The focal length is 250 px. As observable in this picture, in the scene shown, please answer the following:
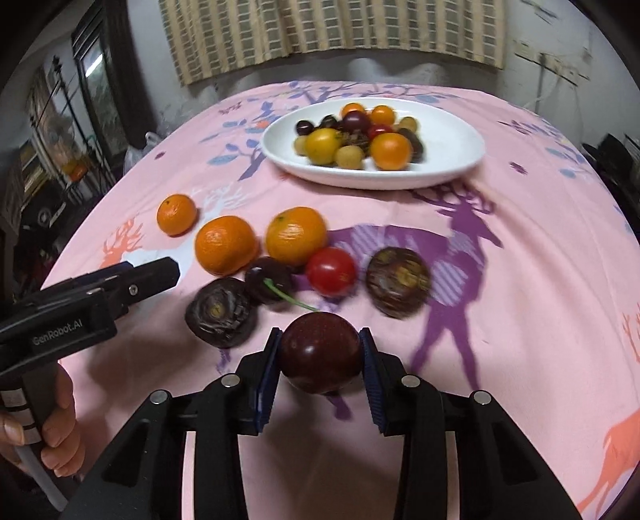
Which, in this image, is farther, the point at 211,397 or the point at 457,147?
the point at 457,147

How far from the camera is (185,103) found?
895mm

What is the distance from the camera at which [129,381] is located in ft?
0.42

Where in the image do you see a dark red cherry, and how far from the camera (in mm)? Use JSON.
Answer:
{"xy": [320, 362], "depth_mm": 96}

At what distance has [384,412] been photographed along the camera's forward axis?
0.217ft

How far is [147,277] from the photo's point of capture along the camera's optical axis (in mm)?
107

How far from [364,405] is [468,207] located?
0.601 feet

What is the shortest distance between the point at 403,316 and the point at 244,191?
195mm

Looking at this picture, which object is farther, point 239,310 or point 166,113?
point 166,113

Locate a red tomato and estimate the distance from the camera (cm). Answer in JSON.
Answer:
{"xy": [331, 270], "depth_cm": 13.6}

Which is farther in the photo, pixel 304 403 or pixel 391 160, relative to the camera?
pixel 391 160

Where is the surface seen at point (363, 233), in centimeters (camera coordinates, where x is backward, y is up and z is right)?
(-17.3, 2.8, 3.0)

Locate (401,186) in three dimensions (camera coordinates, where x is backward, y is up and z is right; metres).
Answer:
(-0.180, 0.069, 0.064)

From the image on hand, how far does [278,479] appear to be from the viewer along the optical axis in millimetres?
90

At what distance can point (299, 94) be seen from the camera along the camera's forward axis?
1.350 ft

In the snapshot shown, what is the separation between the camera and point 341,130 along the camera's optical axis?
0.796 ft

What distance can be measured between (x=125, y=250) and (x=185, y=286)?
0.13m

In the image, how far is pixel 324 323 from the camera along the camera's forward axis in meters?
0.10

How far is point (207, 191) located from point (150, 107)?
1547 mm
